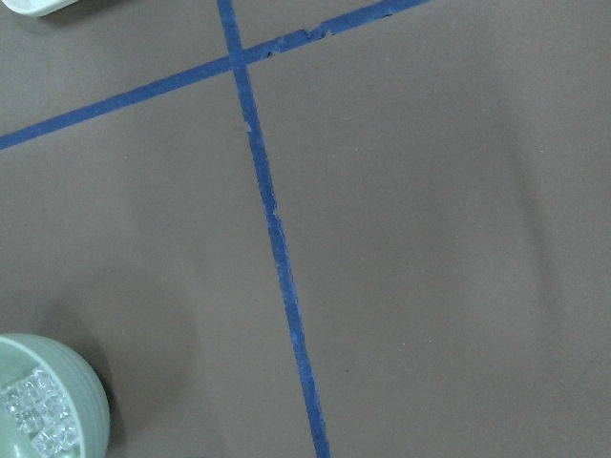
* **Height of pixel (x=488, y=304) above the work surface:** 0.000 metres.
